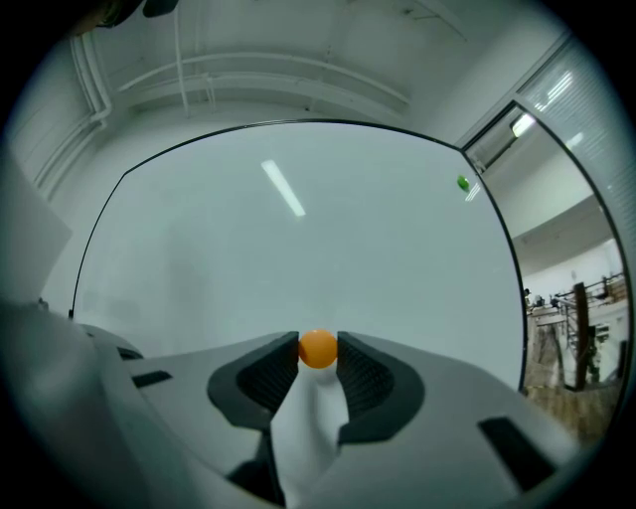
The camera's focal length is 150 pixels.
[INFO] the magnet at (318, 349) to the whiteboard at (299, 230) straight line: 12.1cm.
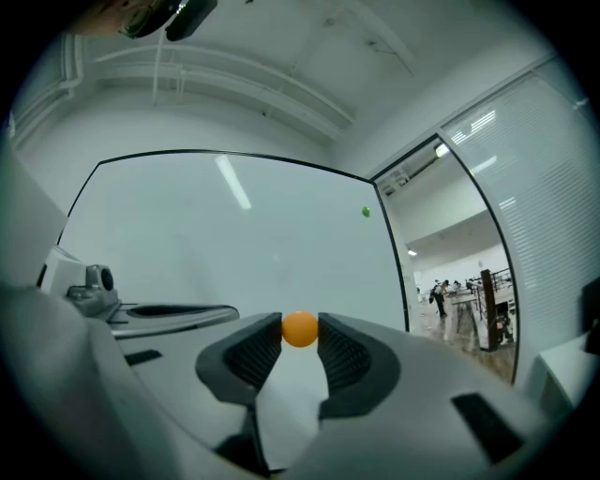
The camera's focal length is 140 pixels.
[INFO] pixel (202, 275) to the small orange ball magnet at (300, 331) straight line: 23.6cm.
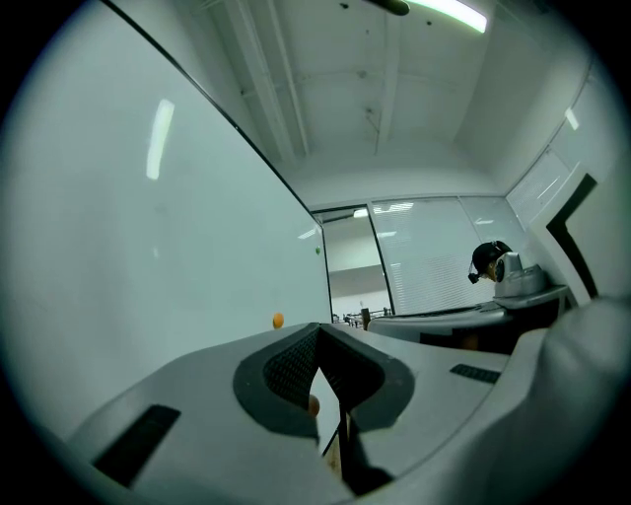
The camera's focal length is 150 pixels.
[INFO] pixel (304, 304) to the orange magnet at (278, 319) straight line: 12.3cm.
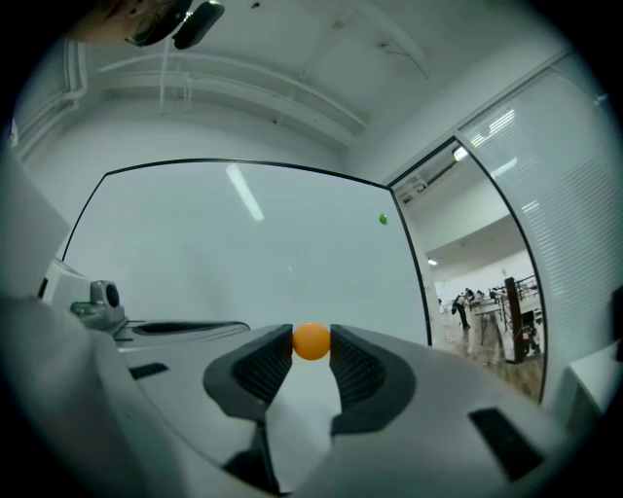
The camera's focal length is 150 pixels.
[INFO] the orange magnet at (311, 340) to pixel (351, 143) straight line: 218.1cm.
